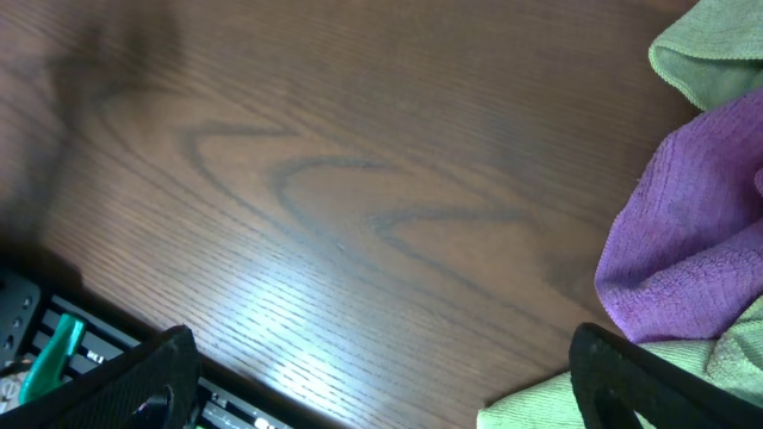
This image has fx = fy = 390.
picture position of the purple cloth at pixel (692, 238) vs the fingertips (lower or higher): Higher.
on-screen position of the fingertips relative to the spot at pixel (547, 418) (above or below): Above.
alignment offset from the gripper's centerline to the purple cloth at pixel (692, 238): Right 21 cm and down 5 cm.
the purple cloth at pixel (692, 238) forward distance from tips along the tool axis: 16 cm.
